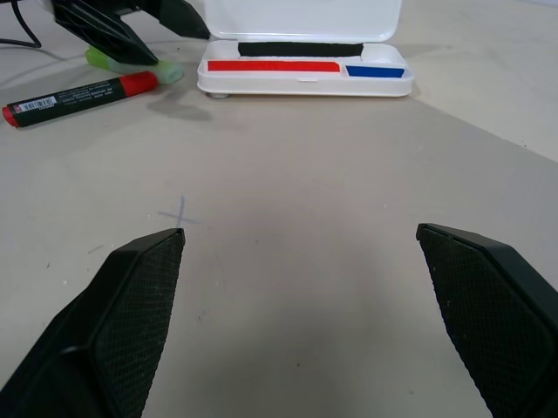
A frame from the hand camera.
dist point (66, 275) to the green highlighter @ (167, 70): 23.2 cm
Euclidean point (118, 255)–point (64, 331): 2.0 cm
the green highlighter @ (167, 70) camera distance: 33.9 cm
measured depth of point (115, 78): 31.7 cm
depth to point (305, 85): 30.7 cm
estimated depth of point (30, 266): 18.9 cm
